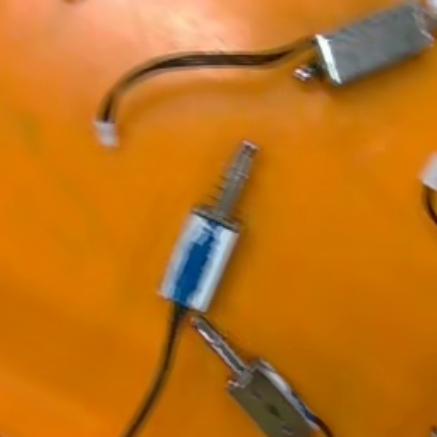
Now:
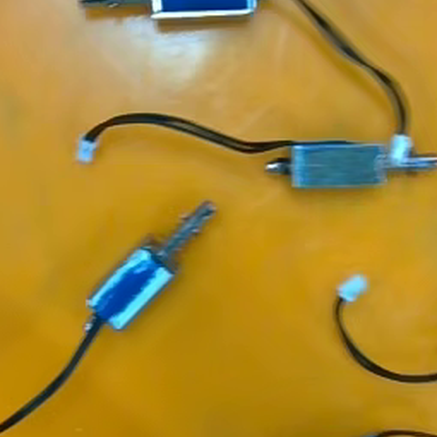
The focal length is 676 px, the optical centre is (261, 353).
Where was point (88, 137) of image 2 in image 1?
[101, 117]
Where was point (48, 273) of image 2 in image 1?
[116, 275]
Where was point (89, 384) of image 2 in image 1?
[195, 378]
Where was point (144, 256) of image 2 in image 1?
[201, 223]
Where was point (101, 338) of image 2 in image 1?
[189, 326]
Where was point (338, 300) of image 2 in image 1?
[427, 195]
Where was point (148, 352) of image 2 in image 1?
[242, 324]
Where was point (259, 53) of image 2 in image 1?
out of view
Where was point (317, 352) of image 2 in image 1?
[427, 263]
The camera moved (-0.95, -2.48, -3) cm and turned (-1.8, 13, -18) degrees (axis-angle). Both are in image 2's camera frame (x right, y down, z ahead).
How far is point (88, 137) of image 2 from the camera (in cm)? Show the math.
In image 1: (101, 117)
Lens distortion: small
With the camera's turn undone = (101, 117) rotated by (1.8, -13, 18) degrees = (21, 9)
Shift in y = 9 - 137 = -128 px
Pixels from centre = 9 - 353 = -344 px
Depth = (focal length * move down - pixels from centre * move ahead) / shift = (676 * (-2.48) - (-344) * (-3)) / (-128) = (-1676.48 - 1032) / (-128) = -2708.48 / (-128) = 21.2 cm
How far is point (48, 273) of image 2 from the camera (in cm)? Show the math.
In image 1: (116, 275)
Lens distortion: small
With the camera's turn undone = (116, 275) rotated by (1.8, -13, 18) degrees = (-16, 177)
Shift in y = 177 - 273 = -96 px
Pixels from centre = 177 - 353 = -176 px
Depth = (focal length * move down - pixels from centre * move ahead) / shift = (676 * (-2.48) - (-176) * (-3)) / (-96) = (-1676.48 - 528) / (-96) = -2204.48 / (-96) = 23.0 cm
